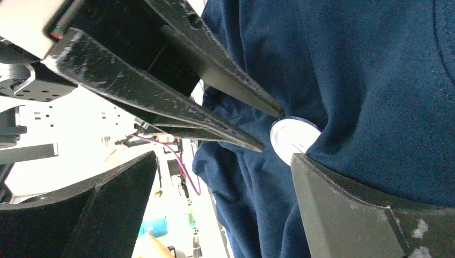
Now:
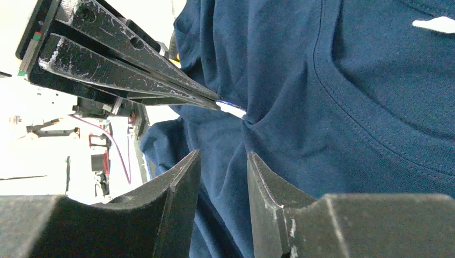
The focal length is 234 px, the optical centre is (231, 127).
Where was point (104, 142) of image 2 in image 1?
[176, 148]
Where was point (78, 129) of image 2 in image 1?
[156, 136]
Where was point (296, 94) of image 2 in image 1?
[394, 116]
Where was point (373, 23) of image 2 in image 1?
out of view
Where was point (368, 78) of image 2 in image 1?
out of view
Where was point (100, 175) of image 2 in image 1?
[179, 177]
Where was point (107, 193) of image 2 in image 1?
[188, 193]
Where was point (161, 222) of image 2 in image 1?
on the gripper
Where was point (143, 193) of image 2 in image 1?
on the gripper
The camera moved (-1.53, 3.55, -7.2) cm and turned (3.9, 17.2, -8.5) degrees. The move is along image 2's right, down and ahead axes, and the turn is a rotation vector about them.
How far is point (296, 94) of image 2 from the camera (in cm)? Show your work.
Match in image 1: (394, 116)
Lens distortion: small
With the camera's turn undone = (394, 116) rotated by (-3.9, -17.2, 8.5) degrees = (305, 149)
Shift in y = 149 - 94 = 55 px
Pixels from centre = 149 - 127 = 22 px
Depth = (focal length * move down - pixels from centre * move ahead) / shift = (234 * 3.55 - 22 * (-7.2)) / 55 = (830.7 - (-158.4)) / 55 = 989.1 / 55 = 18.0 cm
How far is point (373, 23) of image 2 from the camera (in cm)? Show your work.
Match in image 1: out of view, so can't triangulate
Estimated depth ≈ 13.9 cm
